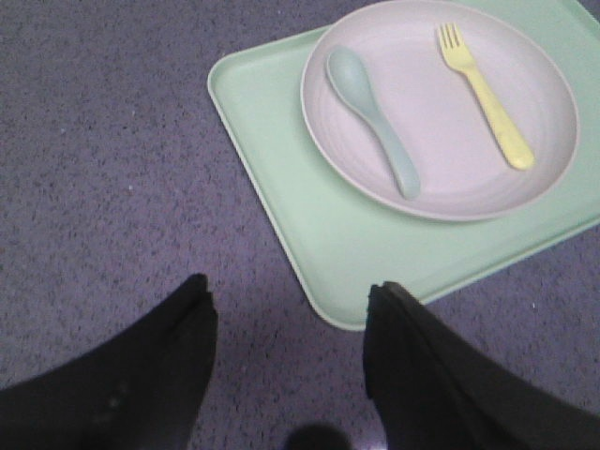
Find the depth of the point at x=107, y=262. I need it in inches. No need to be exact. 13
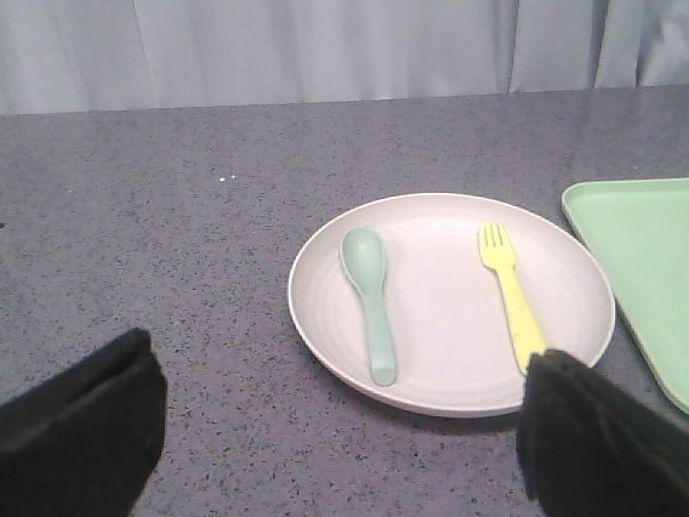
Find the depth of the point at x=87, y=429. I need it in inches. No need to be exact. 3
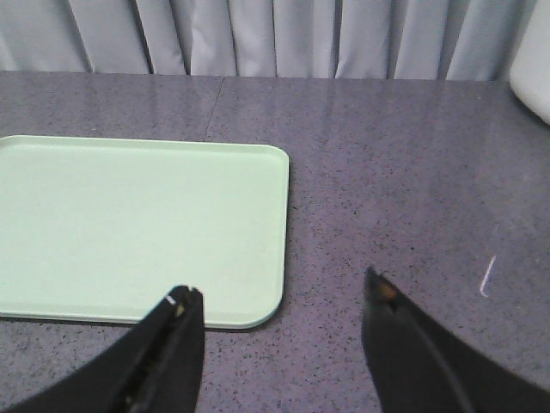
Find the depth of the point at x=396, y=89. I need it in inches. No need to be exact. 27
